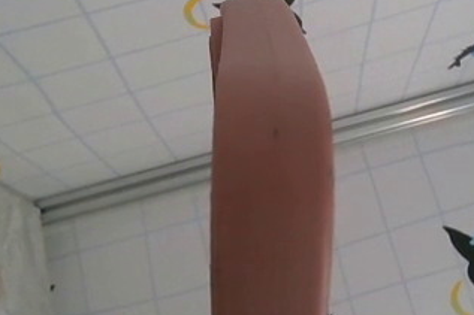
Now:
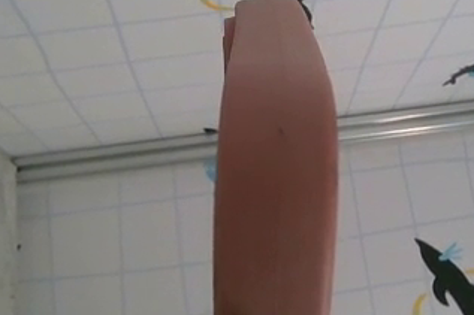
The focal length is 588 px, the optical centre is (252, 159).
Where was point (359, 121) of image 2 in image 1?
[369, 117]
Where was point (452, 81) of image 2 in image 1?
[457, 63]
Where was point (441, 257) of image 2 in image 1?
[473, 241]
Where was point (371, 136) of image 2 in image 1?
[384, 130]
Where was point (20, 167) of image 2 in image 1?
[43, 209]
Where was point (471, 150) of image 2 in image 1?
out of view
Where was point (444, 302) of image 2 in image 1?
out of view
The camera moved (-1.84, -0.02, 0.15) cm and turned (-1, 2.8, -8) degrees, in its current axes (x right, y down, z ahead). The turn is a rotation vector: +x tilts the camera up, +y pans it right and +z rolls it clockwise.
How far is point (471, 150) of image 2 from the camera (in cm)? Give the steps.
Match in image 1: out of view, so can't triangulate
Depth ≈ 83.3 cm
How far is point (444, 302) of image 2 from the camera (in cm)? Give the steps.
Match in image 1: out of view, so can't triangulate
Depth ≈ 77.5 cm
